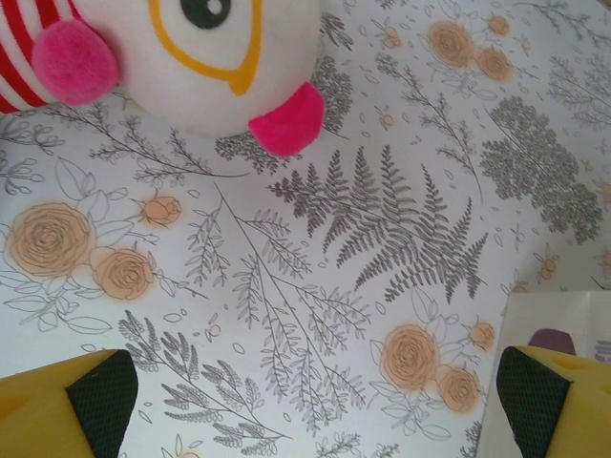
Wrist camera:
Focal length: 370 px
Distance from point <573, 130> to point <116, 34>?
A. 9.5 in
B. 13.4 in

B.

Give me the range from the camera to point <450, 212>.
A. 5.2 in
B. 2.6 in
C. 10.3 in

C.

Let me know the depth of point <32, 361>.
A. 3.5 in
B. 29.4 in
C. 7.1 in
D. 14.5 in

C.

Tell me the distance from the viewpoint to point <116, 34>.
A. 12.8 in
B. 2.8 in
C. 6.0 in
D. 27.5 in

C.

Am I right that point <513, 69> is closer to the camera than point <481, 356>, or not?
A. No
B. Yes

A.

